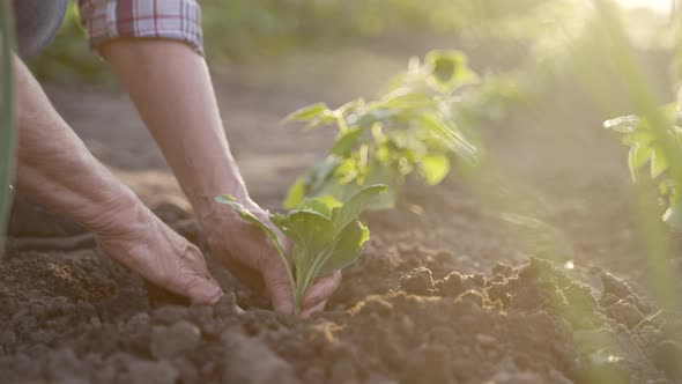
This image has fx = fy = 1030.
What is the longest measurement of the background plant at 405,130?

36.0 cm

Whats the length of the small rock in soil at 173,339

4.1 cm

